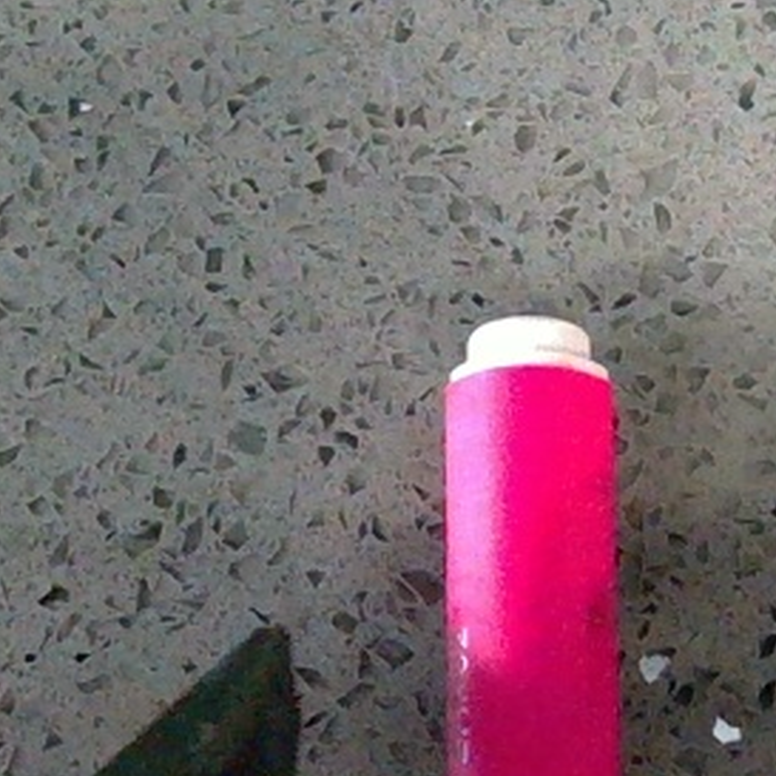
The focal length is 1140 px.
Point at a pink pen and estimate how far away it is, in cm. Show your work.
Position in the image: (532, 419)
Opposite edges: (450, 699), (618, 699)
Apparent span = 618 - 450 = 168 px
Real span ≈ 1.4 cm
Distance from the camera = focal length × real span / apparent span = 1140 × 1.4 / 168 = 9.5 cm
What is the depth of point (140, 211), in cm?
12.2
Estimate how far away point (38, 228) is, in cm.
12.3
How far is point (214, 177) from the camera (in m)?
0.12
